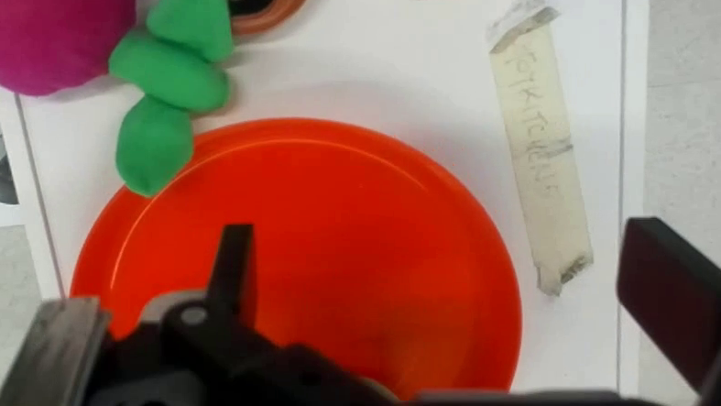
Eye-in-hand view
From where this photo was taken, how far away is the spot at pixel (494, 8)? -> Maybe 0.260 meters.
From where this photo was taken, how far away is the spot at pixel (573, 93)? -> Maybe 0.272 meters.
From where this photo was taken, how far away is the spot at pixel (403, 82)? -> Maybe 0.269 meters.
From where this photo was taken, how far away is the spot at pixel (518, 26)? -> Maybe 0.263 meters.
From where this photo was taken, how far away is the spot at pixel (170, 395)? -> Maybe 0.114 meters.
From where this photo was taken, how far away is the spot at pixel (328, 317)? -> Maybe 0.296 meters.
